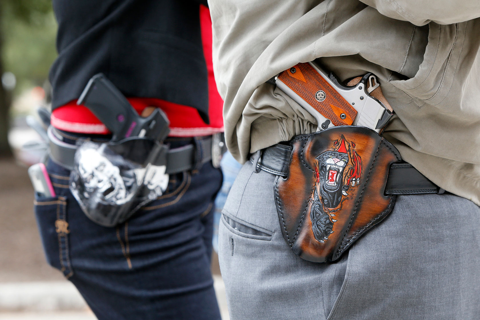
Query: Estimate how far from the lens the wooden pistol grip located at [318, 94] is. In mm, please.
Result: 617 mm
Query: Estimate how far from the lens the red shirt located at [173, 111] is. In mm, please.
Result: 864 mm
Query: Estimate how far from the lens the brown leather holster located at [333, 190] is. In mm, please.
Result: 615 mm
